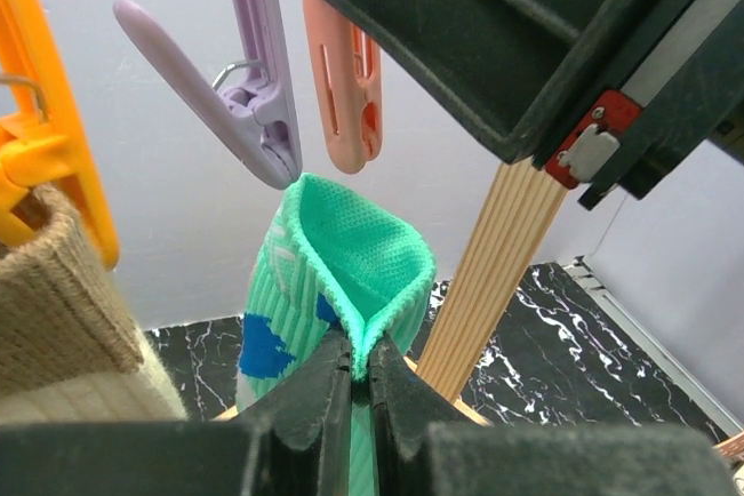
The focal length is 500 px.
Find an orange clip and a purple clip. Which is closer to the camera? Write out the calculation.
Orange clip: at (345, 53), depth ≈ 13.9 cm
Purple clip: at (247, 112), depth ≈ 11.7 cm
Depths: 11.7 < 13.9
Closer to the camera: purple clip
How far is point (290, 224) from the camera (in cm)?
14.4
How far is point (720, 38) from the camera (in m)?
0.071
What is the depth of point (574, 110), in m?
0.092
